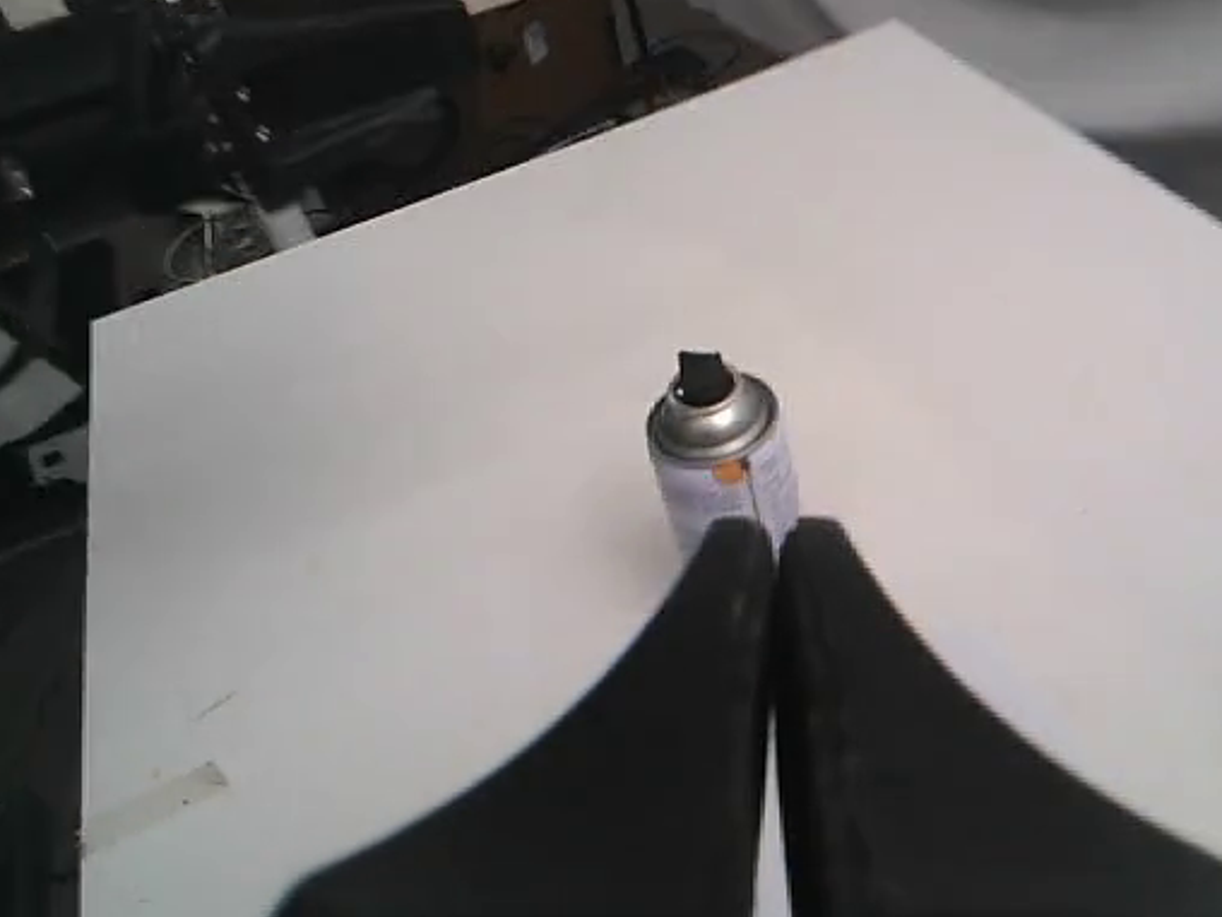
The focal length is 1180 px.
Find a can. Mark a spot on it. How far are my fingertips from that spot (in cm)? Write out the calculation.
Where the fingertips would meet: pixel (773, 669), depth: about 12.0 cm
Can: pixel (720, 453), depth: about 49.9 cm
Ahead = object depth - fingertip depth = 49.9 - 12.0 = 37.9 cm
Right of the fingertips: about -1.7 cm
Down from the fingertips: about 1.6 cm
Straight-line distance = sqrt(ahead^2 + right^2 + down^2) = sqrt(37.9^2 + (-1.7)^2 + 1.6^2) = 38.0 cm
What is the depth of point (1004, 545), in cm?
60.5
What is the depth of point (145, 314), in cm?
92.9
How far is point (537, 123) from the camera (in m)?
2.854
